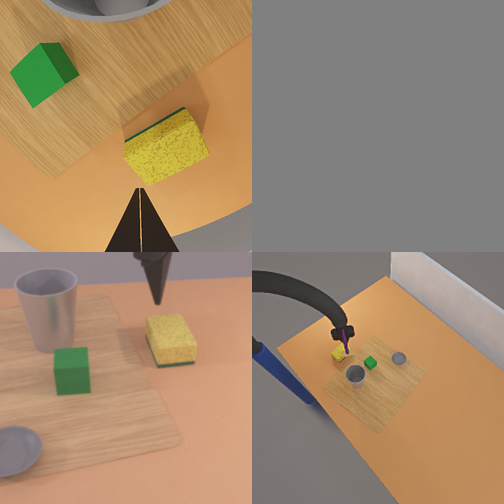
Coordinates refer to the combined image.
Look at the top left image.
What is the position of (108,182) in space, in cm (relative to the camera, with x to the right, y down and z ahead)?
(-2.7, 8.6, 25.6)

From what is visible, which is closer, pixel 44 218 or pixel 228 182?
pixel 228 182

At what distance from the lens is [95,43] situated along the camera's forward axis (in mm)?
168

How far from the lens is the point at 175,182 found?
0.25 metres

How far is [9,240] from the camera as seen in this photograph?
39.6 cm

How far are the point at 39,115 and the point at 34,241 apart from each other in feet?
1.45

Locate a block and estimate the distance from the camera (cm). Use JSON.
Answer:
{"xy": [44, 72], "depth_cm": 13.9}

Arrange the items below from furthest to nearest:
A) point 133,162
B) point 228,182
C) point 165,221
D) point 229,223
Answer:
point 229,223 > point 165,221 > point 228,182 > point 133,162

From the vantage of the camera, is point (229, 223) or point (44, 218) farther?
point (229, 223)

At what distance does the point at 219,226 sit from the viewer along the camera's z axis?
1.76 m

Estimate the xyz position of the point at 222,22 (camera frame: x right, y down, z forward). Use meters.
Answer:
(0.105, -0.116, 0.148)

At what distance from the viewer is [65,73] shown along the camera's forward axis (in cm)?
15.2

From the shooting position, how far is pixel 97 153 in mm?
232

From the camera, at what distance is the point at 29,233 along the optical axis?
14.61 inches

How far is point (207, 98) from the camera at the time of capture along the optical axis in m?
0.19

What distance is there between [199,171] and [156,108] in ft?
0.41

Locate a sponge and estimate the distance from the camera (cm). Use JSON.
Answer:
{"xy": [165, 147], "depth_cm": 18.0}

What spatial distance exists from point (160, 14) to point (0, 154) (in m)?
0.32

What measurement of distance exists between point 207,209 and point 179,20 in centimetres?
32.3
